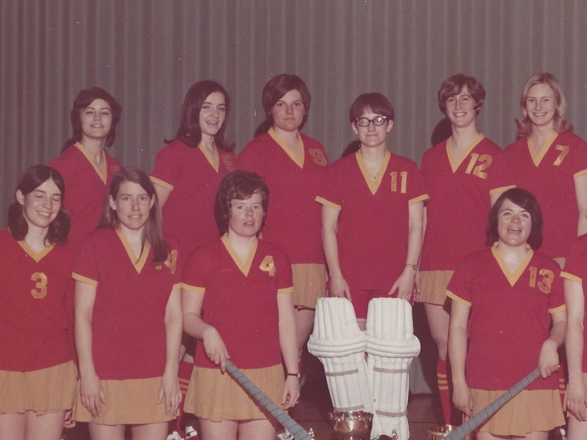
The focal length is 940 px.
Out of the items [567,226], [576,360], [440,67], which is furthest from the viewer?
[440,67]

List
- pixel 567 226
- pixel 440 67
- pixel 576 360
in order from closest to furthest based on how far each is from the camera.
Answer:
pixel 576 360 → pixel 567 226 → pixel 440 67

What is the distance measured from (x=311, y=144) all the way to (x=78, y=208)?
3.22 ft

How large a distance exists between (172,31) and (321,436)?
2.34 meters

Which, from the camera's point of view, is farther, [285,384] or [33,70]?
[33,70]

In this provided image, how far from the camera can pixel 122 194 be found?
3360 mm

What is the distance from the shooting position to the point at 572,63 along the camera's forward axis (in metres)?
4.95

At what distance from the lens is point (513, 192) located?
3.25 metres

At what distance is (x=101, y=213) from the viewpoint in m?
3.71

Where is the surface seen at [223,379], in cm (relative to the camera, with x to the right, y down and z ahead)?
(-24, 56, 332)

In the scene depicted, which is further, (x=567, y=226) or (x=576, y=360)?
(x=567, y=226)

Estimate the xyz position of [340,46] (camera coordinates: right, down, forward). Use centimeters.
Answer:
(26, -94, 507)

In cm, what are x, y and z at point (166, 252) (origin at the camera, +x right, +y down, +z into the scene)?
(-45, 11, 336)

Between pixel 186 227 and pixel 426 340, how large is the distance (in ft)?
5.90

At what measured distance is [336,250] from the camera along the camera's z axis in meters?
3.67

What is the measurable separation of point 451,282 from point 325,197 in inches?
25.1

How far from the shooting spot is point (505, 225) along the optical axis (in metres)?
3.25

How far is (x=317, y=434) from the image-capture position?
13.7ft

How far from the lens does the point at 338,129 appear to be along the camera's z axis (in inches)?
200

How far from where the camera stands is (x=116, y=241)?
3358 millimetres

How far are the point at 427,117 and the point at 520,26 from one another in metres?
0.70

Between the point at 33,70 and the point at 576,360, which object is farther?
the point at 33,70

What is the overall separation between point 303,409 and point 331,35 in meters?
1.99
